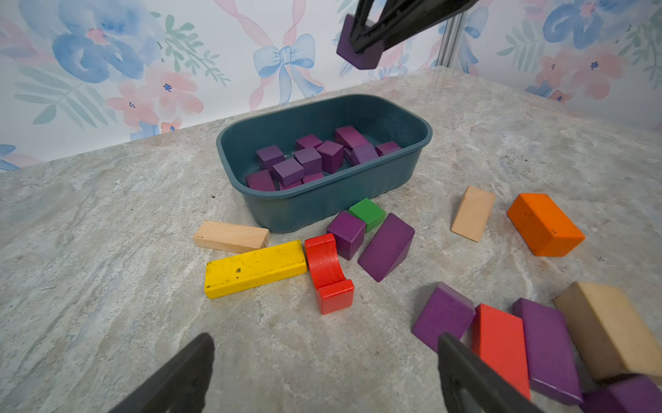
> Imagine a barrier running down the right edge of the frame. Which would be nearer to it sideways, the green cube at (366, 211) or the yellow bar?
the green cube
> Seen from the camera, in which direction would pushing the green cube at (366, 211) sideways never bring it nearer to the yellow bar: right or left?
right
